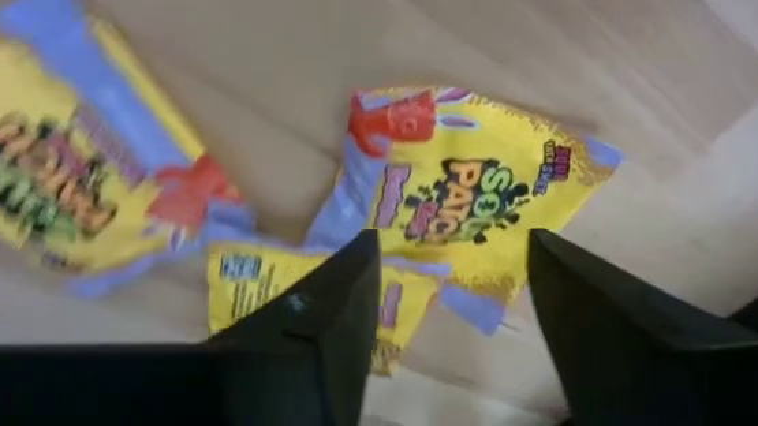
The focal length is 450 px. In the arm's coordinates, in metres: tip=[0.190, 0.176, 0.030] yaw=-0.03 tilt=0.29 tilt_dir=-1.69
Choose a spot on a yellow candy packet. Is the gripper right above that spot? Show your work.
Yellow candy packet: pixel (467, 172)
Spot straight below the gripper: (463, 175)
Error right in the picture ≈ 0.001 m
Error up in the picture ≈ 0.000 m
Picture right, in the arm's axes = (cos(yaw), sin(yaw)) = (cos(-0.03), sin(-0.03)) = (1.000, -0.030)
Picture up, in the arm's axes = (-sin(yaw), cos(yaw)) = (0.030, 1.000)
Move = error right × picture right + error up × picture up = 0.001 × (1.000, -0.030) + 0.000 × (0.030, 1.000) = (0.001, 0.000) m
New position = tip + move = (0.190, 0.176) + (0.001, 0.000) = (0.191, 0.176) m
Distance to move = √(0.001² + 0.000²) = 0.001 m
Lined up (within 0.02 m)? 0.001 < 0.02, so yes
